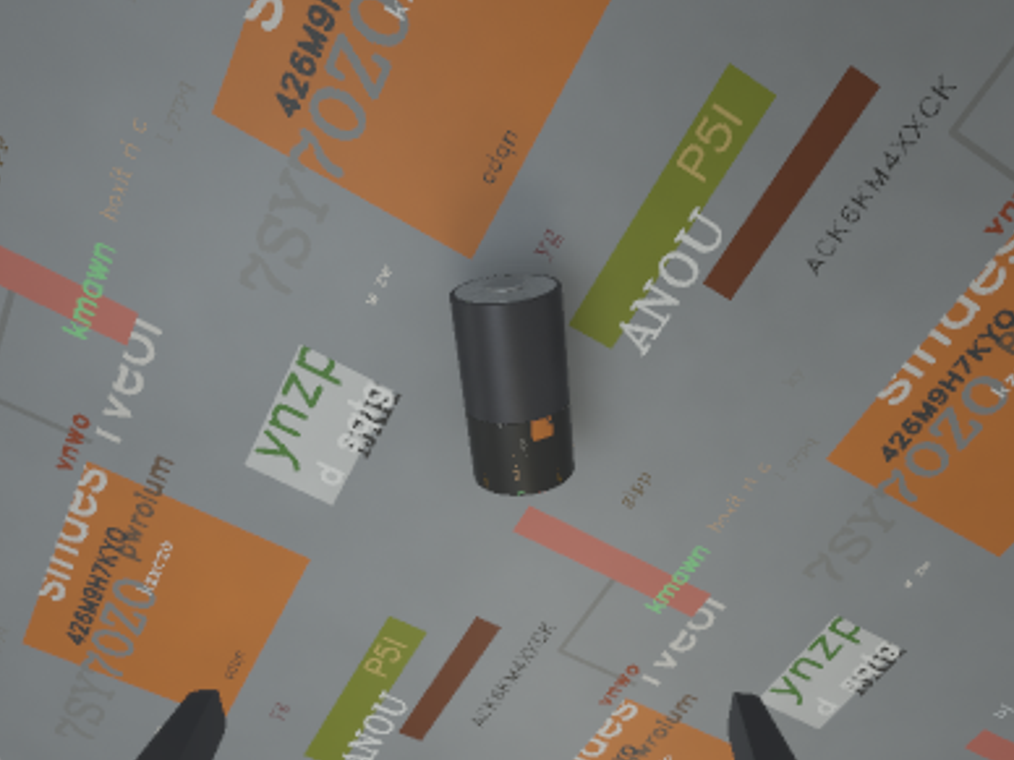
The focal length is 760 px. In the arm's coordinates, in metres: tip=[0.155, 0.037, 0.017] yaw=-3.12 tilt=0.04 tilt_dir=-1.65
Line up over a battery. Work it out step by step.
Battery: at (516, 382)
Spot straight below the gripper: (505, 418)
Gap right in the picture ≈ 0.003 m
Gap up in the picture ≈ 0.012 m
Picture right, in the arm's axes = (cos(yaw), sin(yaw)) = (cos(-3.12), sin(-3.12)) = (-1.000, -0.022)
Picture up, in the arm's axes = (-sin(yaw), cos(yaw)) = (0.022, -1.000)
Move = gap right * picture right + gap up * picture up = 0.003 * (-1.000, -0.022) + 0.012 * (0.022, -1.000) = (-0.003, -0.012) m
Goal = tip + move = (0.155, 0.037) + (-0.003, -0.012) = (0.152, 0.025) m
Distance to move = sqrt((-0.003)^2 + (-0.012)^2) = 0.012 m
Lined up already (within 0.02 m)? 0.012 < 0.02, so yes
